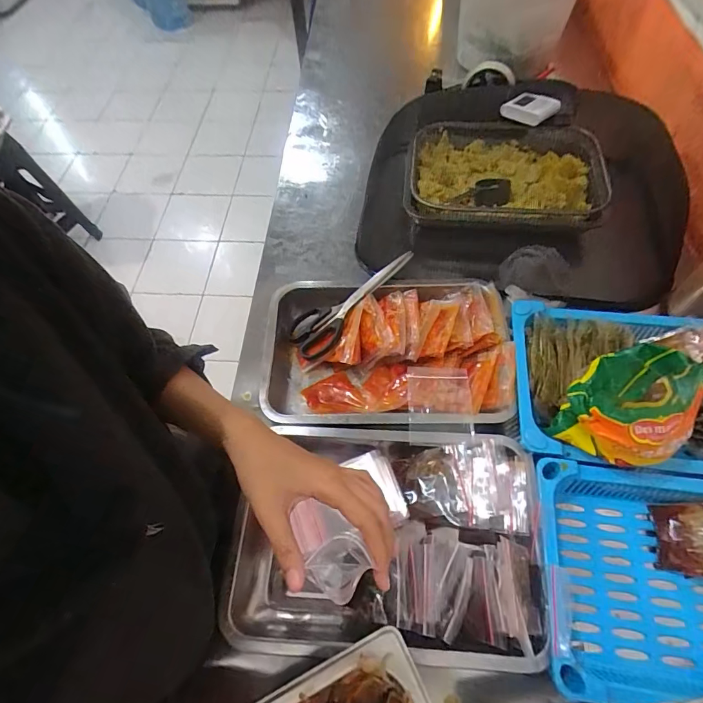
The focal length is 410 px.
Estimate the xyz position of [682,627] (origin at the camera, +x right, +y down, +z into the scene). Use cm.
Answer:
(31.9, 26.6, 40.0)

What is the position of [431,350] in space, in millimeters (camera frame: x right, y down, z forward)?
(98, -1, 508)

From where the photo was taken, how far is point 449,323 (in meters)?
0.528

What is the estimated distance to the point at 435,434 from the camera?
0.463m

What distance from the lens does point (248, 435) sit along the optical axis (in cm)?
33.5

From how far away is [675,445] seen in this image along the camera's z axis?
0.370m

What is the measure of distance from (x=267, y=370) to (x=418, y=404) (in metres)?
0.195

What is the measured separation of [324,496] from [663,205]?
1.992 feet

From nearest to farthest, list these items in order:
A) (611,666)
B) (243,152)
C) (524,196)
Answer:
(611,666)
(524,196)
(243,152)

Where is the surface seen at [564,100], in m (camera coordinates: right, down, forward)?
(0.276, -0.326, 0.539)

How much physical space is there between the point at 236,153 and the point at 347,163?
1.740 m

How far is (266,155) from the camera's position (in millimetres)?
2032

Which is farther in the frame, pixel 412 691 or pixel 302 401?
pixel 302 401

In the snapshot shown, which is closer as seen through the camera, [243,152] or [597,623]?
[597,623]

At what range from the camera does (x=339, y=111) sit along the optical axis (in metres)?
0.821

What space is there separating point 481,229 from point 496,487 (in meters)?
0.398

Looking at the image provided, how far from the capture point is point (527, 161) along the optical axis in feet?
2.283

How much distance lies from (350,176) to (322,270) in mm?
223

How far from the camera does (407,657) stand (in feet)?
1.047

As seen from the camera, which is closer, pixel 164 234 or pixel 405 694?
pixel 405 694

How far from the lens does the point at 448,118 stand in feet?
2.236

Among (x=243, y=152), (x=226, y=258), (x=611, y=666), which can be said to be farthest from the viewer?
(x=243, y=152)

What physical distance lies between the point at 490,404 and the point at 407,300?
0.167 meters
